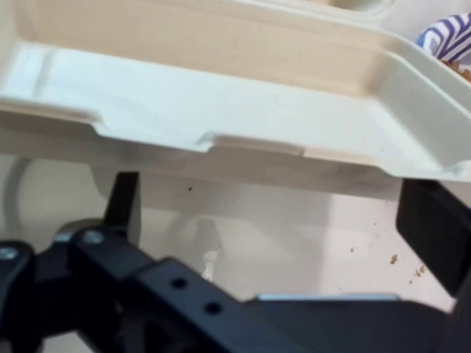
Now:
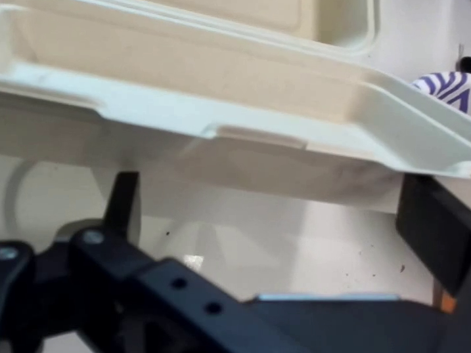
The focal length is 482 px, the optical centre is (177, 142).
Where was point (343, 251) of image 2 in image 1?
[370, 201]
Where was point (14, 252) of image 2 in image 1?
on the gripper
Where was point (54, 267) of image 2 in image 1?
on the gripper
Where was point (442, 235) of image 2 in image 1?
on the gripper
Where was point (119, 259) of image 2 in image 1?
on the gripper
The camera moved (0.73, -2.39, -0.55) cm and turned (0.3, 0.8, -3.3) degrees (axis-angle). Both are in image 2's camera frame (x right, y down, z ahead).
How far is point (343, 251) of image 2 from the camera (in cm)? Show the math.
Match in image 1: (370, 201)
Lens distortion: small
Without the rotation = (370, 201) rotated by (-0.3, -0.8, 3.3) degrees = (359, 214)
Parallax in y = 214 - 251 = -37 px
Pixels from centre = 214 - 142 = 72 px
Depth = (focal length * move down - pixels from centre * move ahead) / parallax = (482 * (-2.39) - 72 * (-0.55)) / (-37) = (-1151.98 - (-39.6)) / (-37) = -1112.38 / (-37) = 30.1 cm
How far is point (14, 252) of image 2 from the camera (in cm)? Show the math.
Match in image 1: it moves with the camera, so can't triangulate
Estimated depth: about 10.6 cm
